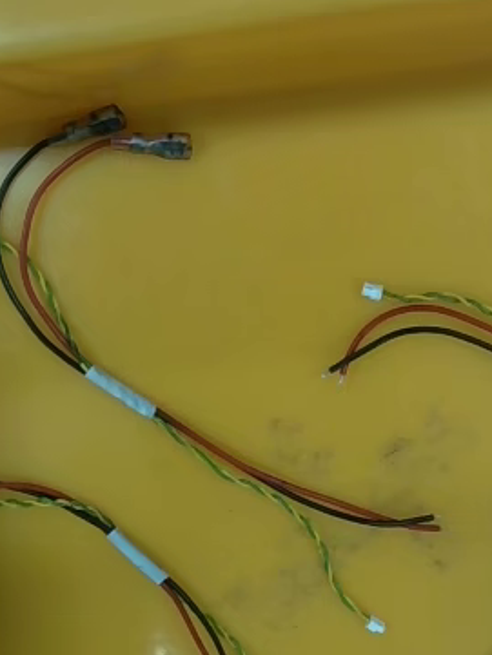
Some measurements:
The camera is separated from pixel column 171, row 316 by 217 mm.
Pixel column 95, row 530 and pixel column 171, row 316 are 76 mm apart.
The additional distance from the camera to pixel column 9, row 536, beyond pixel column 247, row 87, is 39 mm.
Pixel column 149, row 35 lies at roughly 141 mm from the camera.
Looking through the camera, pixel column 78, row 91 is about 191 mm away.
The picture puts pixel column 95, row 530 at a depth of 234 mm.
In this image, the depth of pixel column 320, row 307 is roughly 212 mm.
